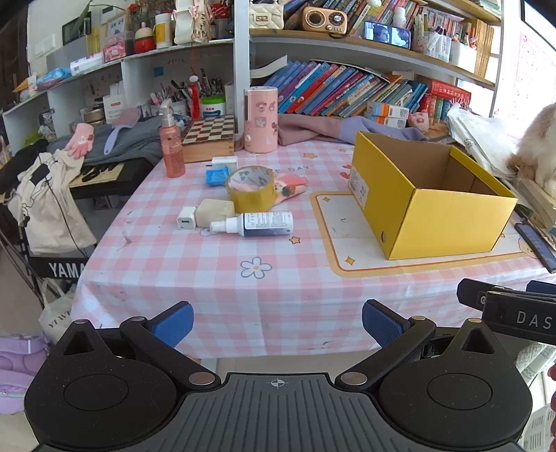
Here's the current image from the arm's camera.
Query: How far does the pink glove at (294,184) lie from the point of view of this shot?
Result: 0.45 m
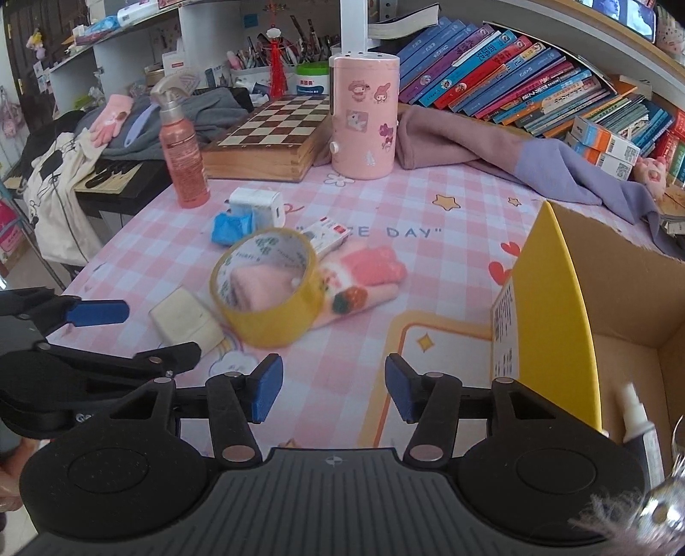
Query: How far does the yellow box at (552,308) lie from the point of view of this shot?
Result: 0.14 m
